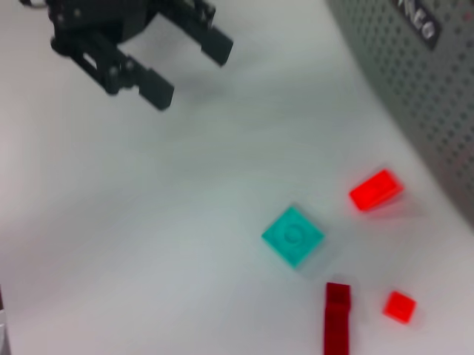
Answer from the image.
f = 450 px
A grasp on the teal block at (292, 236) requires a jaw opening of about 3 centimetres.
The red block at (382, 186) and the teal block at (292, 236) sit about 7 centimetres from each other.
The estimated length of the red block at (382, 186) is 3 centimetres.
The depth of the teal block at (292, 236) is 31 centimetres.
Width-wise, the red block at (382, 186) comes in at 2 centimetres.
